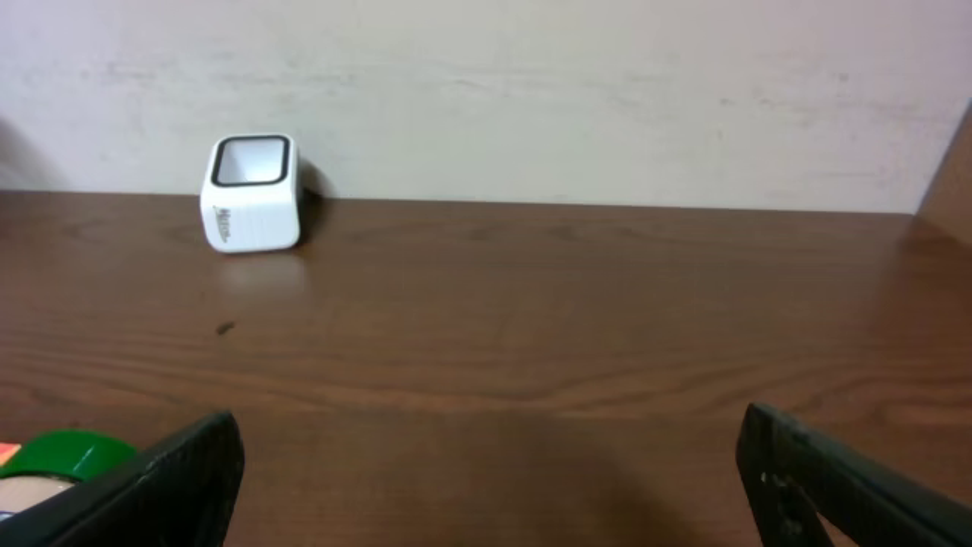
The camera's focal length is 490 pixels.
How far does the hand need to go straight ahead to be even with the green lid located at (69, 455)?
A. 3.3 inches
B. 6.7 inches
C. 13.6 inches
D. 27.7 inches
A
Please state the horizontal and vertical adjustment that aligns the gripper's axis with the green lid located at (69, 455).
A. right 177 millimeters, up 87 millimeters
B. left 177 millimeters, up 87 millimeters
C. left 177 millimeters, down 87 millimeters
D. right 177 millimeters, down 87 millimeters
C
